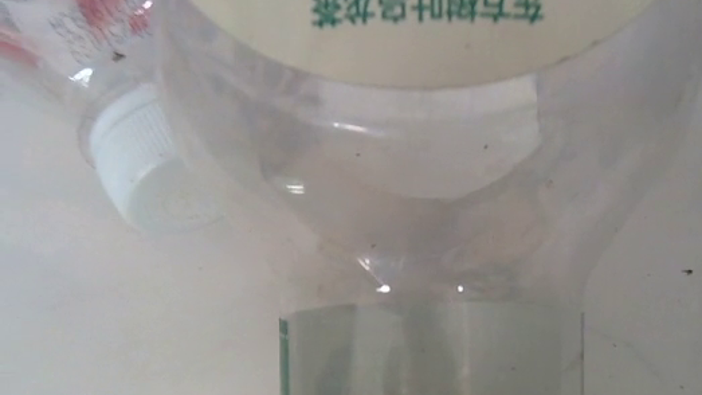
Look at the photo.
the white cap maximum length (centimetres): 3.0
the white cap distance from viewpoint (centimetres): 10.3
